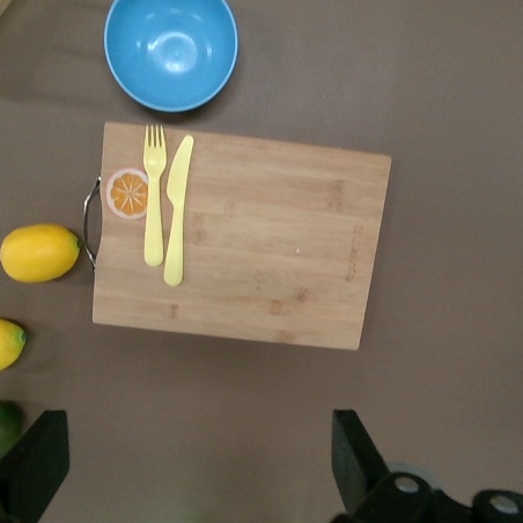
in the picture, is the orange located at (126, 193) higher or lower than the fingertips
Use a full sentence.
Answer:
The orange located at (126, 193) is higher in the picture.
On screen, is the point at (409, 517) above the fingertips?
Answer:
No.
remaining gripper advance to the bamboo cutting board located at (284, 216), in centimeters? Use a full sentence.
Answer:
Only counting the approach direction, the bamboo cutting board located at (284, 216) is forward of the fingertip plane by 36.8 centimeters.
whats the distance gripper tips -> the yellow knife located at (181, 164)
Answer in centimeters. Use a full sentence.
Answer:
The distance from the fingertips to the yellow knife located at (181, 164) is 38.2 centimeters.
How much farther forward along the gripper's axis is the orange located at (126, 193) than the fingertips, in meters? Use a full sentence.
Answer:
In the gripper's forward direction, the gap from the tips to the orange located at (126, 193) measures 0.359 meters.
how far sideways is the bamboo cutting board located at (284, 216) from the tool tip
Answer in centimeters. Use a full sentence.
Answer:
Lining my fingers up with the bamboo cutting board located at (284, 216) takes a sideways move of 7.3 centimeters right.
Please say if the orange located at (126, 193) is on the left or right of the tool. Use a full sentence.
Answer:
The orange located at (126, 193) is positioned to the gripper's left.
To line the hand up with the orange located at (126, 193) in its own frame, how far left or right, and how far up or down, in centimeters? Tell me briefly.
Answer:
Move the gripper 10.8 centimeters left and 9.6 centimeters up.
